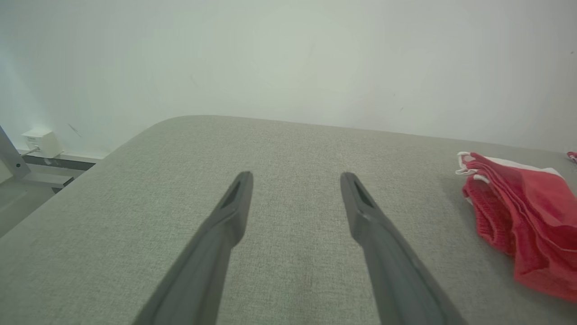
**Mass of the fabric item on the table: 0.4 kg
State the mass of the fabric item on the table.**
The fabric item on the table has a mass of 0.4 kg.

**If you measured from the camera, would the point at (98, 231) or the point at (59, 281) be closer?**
the point at (59, 281)

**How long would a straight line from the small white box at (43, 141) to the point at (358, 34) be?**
approximately 1.068 meters

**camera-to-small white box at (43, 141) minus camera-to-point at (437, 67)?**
approximately 0.183 meters

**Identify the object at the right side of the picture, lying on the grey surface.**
A crumpled red and white cloth item

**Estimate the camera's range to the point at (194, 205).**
approximately 0.239 meters

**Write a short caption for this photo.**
A robot gripper reaches over a grey surface with some crumpled fabric at one side.

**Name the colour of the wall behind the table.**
White

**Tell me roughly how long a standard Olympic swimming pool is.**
An Olympic swimming pool is 50 metres long.

